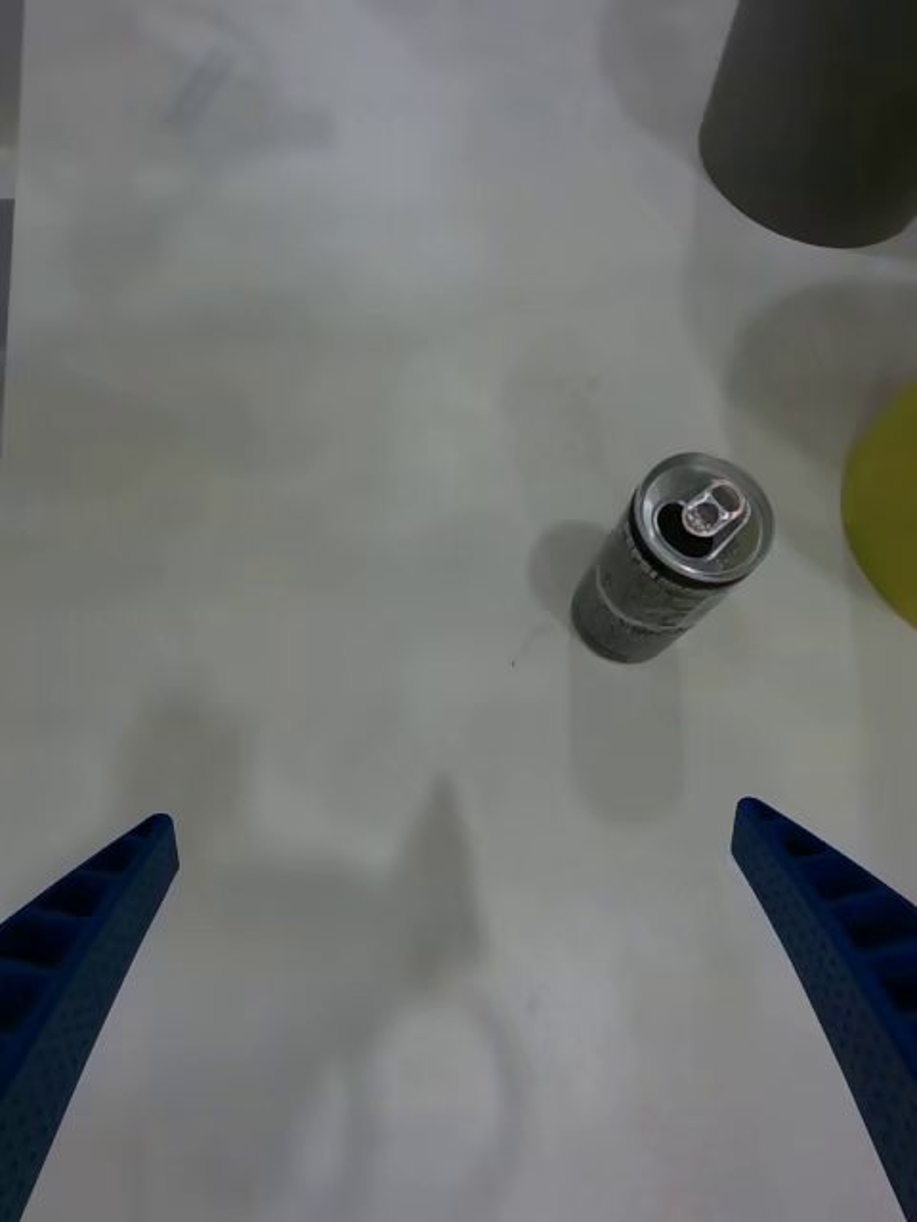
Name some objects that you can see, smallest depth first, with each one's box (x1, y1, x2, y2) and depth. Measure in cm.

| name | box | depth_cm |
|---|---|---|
| silver soda can | [571, 453, 774, 663] | 26.8 |
| dark gray cylinder | [699, 0, 917, 246] | 41.5 |

